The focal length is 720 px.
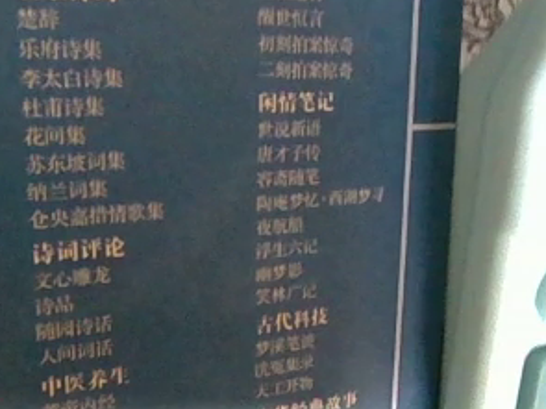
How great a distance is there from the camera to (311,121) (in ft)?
0.303

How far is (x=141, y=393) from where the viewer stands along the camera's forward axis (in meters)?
0.087

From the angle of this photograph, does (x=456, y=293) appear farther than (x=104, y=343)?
Yes

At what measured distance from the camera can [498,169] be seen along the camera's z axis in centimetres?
9.3

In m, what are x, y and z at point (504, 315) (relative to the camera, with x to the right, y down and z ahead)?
(0.031, 0.015, 0.098)

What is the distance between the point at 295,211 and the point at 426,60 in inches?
1.10

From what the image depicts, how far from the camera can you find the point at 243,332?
9.3cm

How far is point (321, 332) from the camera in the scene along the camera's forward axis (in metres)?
0.098

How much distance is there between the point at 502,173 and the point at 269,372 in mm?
40

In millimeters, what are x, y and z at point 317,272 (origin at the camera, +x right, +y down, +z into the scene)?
(6, 9, 96)

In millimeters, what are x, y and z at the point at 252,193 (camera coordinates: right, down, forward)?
(-3, -1, 90)

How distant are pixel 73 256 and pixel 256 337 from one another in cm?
2.7

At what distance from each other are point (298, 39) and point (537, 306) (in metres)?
0.048

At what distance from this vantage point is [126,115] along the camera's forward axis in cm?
8.1

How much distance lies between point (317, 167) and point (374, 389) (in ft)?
0.114

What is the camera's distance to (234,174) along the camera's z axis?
3.49 inches

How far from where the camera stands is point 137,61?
0.081m

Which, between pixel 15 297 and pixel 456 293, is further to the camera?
pixel 456 293

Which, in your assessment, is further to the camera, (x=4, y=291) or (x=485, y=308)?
(x=485, y=308)

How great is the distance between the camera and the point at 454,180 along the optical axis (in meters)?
0.104
